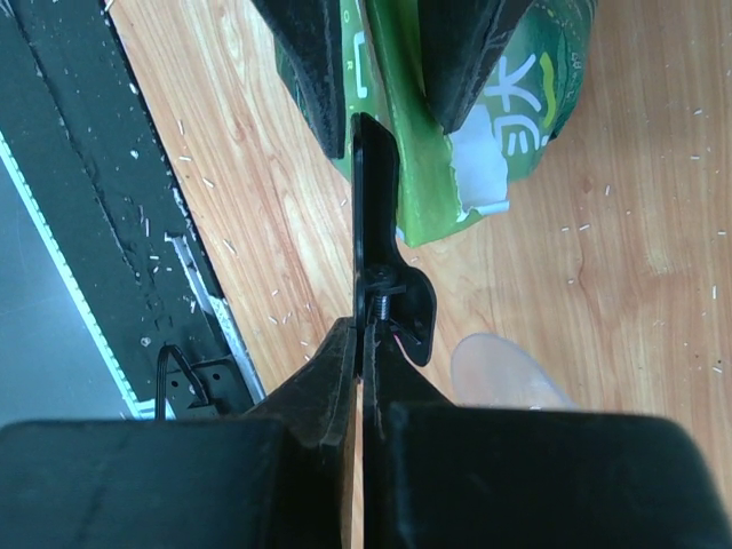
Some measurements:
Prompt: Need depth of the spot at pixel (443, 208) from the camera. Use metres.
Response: Looks like 0.13 metres.

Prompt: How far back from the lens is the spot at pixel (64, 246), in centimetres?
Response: That's 38 centimetres.

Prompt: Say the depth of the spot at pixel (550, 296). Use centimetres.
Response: Approximately 32 centimetres.

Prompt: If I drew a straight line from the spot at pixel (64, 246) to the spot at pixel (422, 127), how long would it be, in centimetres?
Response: Around 35 centimetres.

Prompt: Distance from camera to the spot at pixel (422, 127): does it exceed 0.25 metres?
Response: no

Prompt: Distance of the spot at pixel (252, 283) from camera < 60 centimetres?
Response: yes

